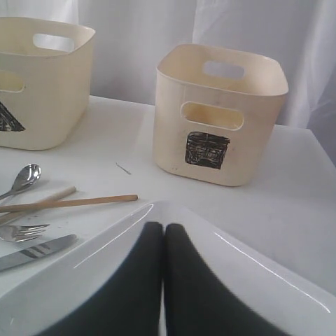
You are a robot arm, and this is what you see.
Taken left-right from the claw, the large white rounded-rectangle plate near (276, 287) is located 109 millimetres to the right.
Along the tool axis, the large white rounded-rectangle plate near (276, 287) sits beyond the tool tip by 160 millimetres.
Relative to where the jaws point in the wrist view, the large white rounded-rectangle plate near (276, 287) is 160 millimetres down.
